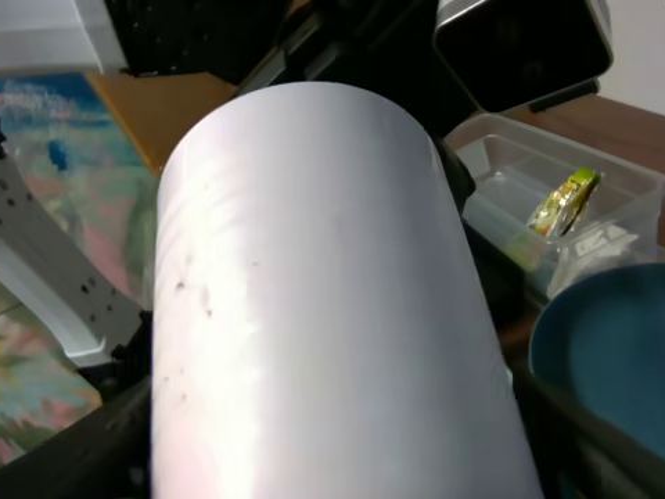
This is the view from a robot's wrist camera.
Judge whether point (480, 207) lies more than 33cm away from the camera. Yes.
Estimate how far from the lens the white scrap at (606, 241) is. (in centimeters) About 41.2cm.
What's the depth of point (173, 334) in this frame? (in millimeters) About 76mm.
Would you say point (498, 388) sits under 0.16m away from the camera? Yes.
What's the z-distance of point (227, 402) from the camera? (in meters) About 0.064m.
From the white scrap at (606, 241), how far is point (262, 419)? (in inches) About 17.3in.
